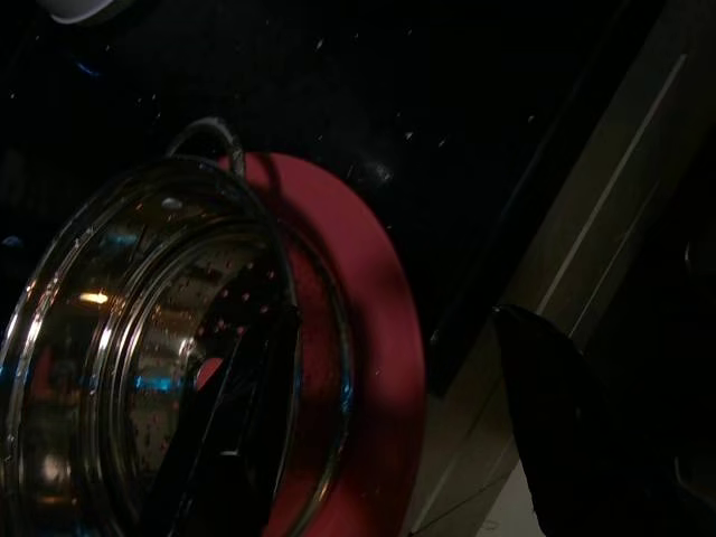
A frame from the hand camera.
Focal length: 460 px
Along the viewing direction, how far away is the point at x=101, y=302? Use meters. Tell me briefly.

Somewhere near 0.207 metres.

Estimate depth: the point at x=225, y=34. Use meters. Tell me briefly.

The camera is 0.305 metres from the point at x=225, y=34.

Give an estimate of the distance between the point at x=225, y=34 and the point at x=110, y=486. Use meters. Tell me briefly.

I get 0.277 metres.

Using depth, how far is the point at x=336, y=431 from the point at x=15, y=371? Use meters. Tell me briefly.

Around 0.143 metres.

Which object lies further away from the lens, the point at x=361, y=401 or the point at x=15, y=371? Tell me briefly.

The point at x=15, y=371 is further away.

Give an estimate of the distance between the point at x=300, y=148 and the point at x=361, y=401. Use meters. Tell me briefly.

Around 0.140 metres.

